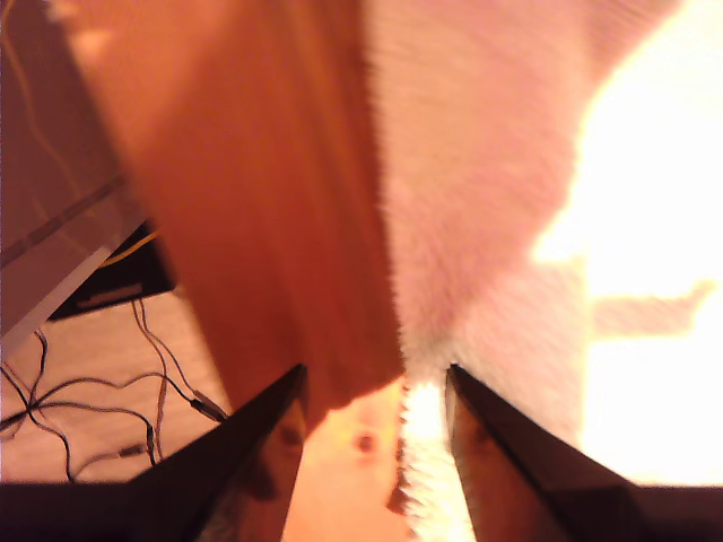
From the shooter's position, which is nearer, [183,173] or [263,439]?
[263,439]

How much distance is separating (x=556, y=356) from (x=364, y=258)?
0.189 feet

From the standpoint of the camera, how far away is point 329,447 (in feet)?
0.473

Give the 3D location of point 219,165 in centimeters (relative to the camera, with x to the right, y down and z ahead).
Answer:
(-3.4, -2.4, 11.8)

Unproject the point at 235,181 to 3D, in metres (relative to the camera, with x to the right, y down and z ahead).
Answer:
(-0.031, -0.021, 0.119)

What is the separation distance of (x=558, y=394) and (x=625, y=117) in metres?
0.072

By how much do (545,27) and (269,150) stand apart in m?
0.065

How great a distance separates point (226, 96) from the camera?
4.46 inches

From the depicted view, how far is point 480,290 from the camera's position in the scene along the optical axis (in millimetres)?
129

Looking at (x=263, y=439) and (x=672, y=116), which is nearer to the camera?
(x=263, y=439)

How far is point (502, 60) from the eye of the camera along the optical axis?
112mm

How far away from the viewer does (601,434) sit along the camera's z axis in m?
0.145

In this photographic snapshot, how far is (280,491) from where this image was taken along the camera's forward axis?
0.106 metres

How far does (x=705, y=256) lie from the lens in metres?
0.128

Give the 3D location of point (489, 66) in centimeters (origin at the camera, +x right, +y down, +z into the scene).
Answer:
(2.6, -4.5, 11.2)

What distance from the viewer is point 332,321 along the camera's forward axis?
13.2cm

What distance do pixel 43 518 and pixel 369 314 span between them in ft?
0.285

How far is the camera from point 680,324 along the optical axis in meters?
0.134

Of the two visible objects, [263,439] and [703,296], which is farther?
[703,296]

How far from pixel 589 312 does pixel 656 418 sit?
0.041 m

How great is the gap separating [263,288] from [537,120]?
2.98 inches
